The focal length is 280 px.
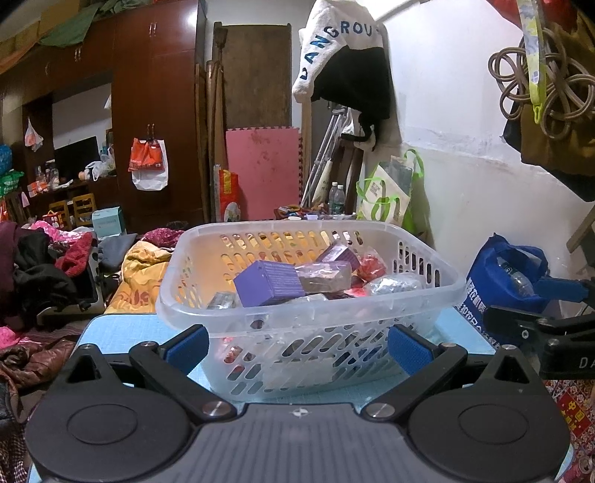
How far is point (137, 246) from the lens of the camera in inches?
45.69

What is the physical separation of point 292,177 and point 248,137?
23.99 inches

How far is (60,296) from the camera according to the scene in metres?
0.638

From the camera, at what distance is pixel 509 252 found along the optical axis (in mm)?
604

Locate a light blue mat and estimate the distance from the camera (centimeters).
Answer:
[112, 331], 32.1 centimeters

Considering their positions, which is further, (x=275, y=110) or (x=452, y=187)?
(x=275, y=110)

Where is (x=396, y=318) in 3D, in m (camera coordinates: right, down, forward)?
(0.089, 0.049, 0.235)

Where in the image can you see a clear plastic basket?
(428, 297)

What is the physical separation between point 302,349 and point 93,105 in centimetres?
321.0

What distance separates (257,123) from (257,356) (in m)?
2.761

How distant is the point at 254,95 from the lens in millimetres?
2371

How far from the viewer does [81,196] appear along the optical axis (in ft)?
6.397

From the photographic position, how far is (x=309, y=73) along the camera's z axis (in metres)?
0.957

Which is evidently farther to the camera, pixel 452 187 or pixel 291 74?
pixel 291 74

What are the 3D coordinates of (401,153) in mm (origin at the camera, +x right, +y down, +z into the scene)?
(477, -505, 1137)

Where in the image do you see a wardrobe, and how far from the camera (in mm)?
(144, 93), 1720 mm

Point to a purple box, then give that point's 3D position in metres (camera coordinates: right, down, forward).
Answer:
(268,284), at (-0.026, 0.019, 0.246)

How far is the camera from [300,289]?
27.6 cm

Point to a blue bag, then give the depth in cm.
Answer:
(510,275), 57.9 cm

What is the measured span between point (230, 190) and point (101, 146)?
5.064 feet

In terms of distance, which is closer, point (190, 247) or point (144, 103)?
point (190, 247)

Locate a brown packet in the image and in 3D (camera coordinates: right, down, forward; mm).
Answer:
(327, 279), at (31, 16, 285)

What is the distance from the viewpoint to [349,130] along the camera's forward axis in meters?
1.335
